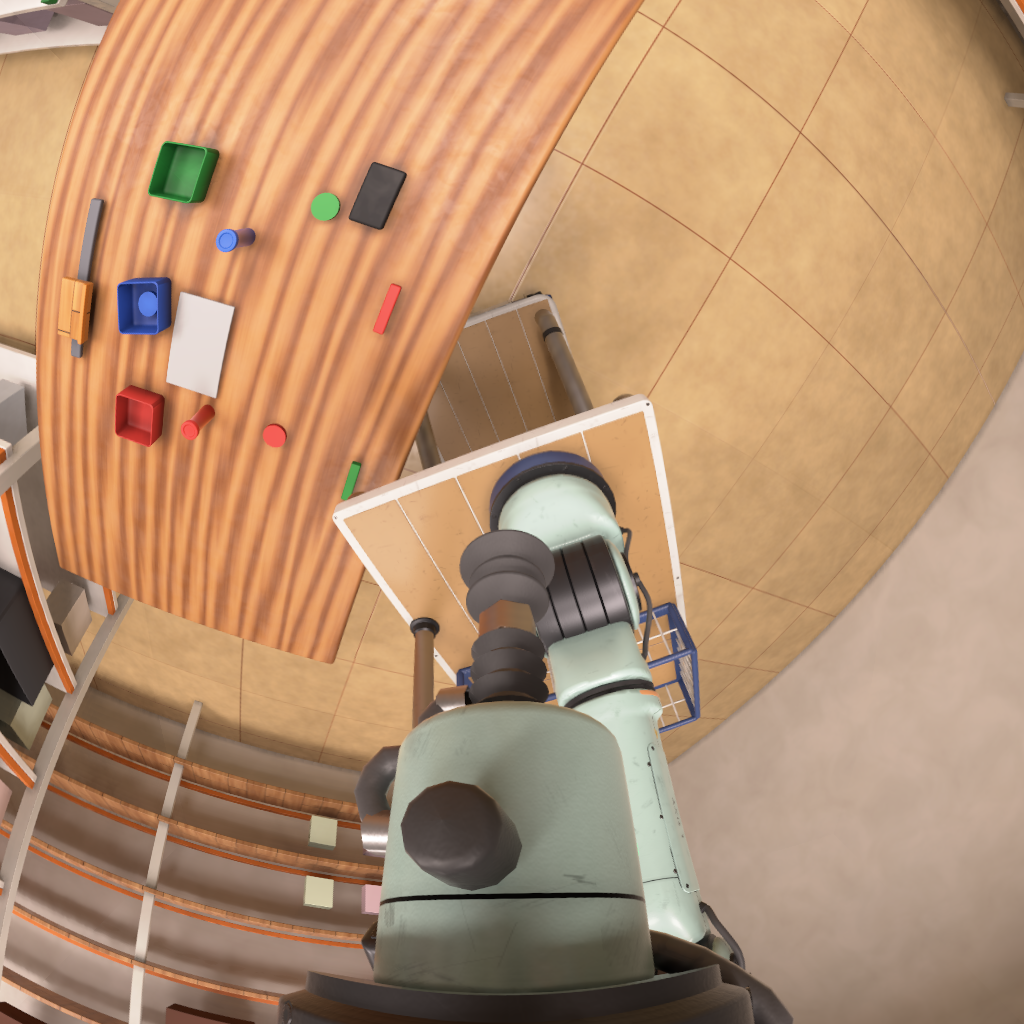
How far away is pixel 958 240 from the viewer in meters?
1.247

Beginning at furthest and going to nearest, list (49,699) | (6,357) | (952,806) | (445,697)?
(952,806)
(49,699)
(6,357)
(445,697)

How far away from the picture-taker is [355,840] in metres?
2.628

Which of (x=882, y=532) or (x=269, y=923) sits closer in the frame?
(x=269, y=923)

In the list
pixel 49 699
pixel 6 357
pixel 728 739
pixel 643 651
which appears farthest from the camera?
pixel 728 739

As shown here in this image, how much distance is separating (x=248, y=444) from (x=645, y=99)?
1.467 metres

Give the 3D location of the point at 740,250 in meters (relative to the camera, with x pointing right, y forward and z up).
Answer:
(0.785, 1.335, 0.899)

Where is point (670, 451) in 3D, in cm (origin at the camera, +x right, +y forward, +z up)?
(61.9, 178.0, 23.6)

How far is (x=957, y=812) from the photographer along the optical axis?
135.6cm

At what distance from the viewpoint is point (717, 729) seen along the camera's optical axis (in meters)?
3.267

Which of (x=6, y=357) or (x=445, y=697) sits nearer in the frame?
(x=445, y=697)

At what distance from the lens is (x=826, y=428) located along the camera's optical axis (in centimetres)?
178.7

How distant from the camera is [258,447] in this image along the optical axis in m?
0.779

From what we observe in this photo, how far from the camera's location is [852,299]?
144.2cm

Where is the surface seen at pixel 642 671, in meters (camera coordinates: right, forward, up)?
(0.119, 0.407, -0.146)

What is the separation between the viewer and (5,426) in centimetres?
88.5

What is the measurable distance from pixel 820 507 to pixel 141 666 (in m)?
4.009

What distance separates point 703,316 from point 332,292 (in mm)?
1300

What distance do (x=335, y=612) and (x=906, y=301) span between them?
247.3cm

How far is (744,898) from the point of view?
7.541 feet

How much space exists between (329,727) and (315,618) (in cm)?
211.8

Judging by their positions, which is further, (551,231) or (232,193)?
(551,231)

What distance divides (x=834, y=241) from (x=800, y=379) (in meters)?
0.591
